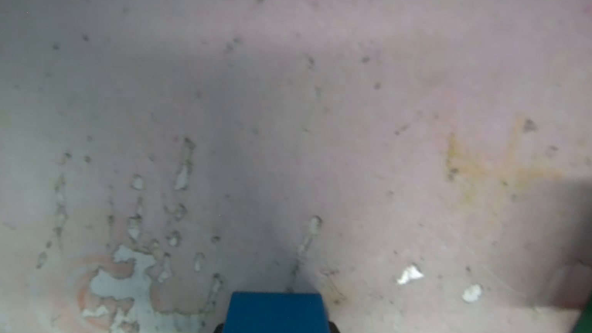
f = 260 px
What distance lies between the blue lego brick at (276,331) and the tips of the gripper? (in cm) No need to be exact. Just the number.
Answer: 2
